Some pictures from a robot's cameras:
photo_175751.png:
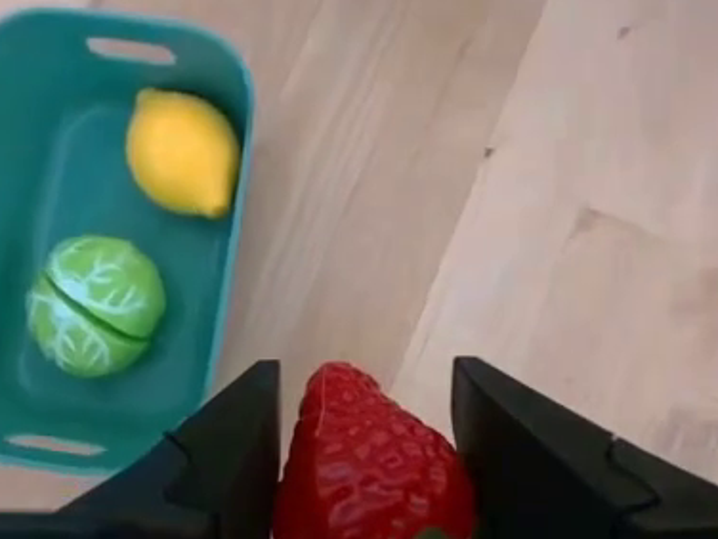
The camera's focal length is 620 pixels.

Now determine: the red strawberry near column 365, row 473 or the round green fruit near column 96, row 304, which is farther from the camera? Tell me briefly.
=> The round green fruit is deeper.
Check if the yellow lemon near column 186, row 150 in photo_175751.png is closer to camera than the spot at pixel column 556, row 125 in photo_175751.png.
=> yep
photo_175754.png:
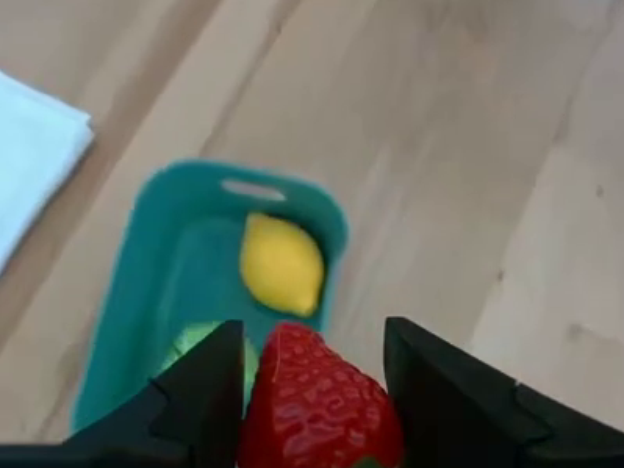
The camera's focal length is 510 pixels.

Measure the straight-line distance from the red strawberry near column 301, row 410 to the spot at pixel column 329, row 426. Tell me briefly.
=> It comes to 0.5cm.
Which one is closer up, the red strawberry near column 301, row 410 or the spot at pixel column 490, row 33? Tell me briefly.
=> That's the red strawberry near column 301, row 410.
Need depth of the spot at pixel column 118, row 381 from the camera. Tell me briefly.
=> I'd estimate 24.9cm.
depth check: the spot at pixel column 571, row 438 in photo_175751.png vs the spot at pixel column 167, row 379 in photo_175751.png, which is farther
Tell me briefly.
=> The spot at pixel column 167, row 379 in photo_175751.png is farther.
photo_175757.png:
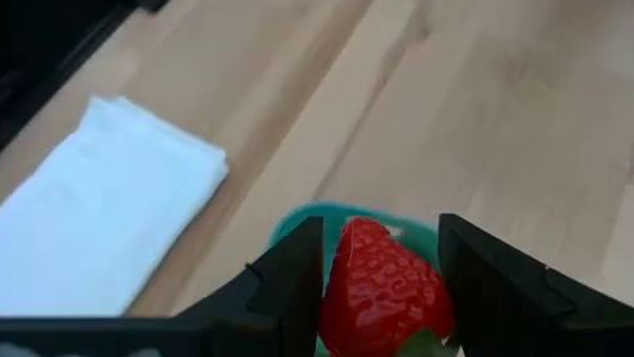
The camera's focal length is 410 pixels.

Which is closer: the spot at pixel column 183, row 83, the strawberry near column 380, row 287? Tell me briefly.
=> The strawberry near column 380, row 287, I think.
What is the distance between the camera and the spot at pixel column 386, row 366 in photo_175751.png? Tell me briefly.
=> Somewhere near 26.0cm.
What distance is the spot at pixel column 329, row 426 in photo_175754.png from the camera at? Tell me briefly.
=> The spot at pixel column 329, row 426 in photo_175754.png sits about 8.3cm away.
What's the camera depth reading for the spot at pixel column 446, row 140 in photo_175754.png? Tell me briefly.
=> The camera is 32.5cm from the spot at pixel column 446, row 140 in photo_175754.png.
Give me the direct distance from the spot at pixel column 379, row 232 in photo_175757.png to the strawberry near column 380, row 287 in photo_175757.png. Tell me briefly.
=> I'd say 1.8cm.
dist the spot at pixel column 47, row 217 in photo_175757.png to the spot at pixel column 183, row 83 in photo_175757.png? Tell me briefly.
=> About 13.4cm, straight-line.
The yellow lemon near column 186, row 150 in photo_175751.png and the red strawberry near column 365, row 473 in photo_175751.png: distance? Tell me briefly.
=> I get 17.1cm.
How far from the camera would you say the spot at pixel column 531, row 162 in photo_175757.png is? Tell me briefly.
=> 28.8cm, roughly.
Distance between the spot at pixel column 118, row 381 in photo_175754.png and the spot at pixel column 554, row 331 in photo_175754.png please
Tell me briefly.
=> Just about 24.1cm.
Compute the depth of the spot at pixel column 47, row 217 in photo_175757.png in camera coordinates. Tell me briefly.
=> Approximately 29.1cm.
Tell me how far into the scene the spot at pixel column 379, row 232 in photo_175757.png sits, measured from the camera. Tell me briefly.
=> Looks like 10.1cm.
